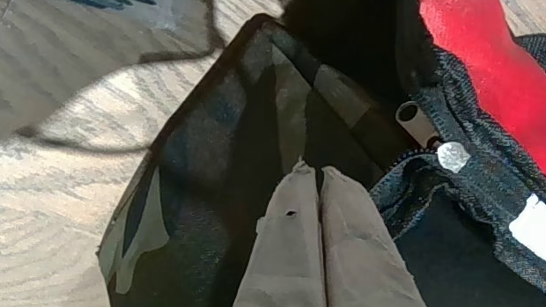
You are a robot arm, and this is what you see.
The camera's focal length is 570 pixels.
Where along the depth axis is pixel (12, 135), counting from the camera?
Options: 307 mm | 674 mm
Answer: 307 mm
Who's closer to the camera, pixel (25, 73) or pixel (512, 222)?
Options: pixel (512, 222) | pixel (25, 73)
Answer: pixel (512, 222)
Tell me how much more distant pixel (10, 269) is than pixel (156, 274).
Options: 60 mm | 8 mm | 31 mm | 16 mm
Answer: 60 mm
